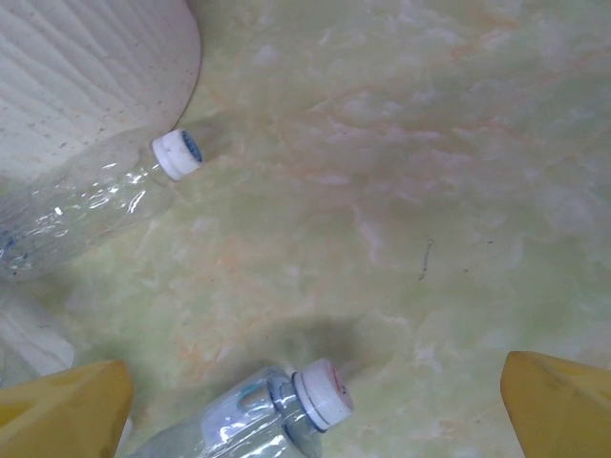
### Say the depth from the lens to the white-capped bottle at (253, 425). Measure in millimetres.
178 millimeters

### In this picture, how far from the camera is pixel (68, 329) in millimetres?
281 millimeters

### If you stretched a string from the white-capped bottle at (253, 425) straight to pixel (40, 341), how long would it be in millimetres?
161 millimeters

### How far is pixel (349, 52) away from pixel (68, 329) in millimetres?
302 millimeters

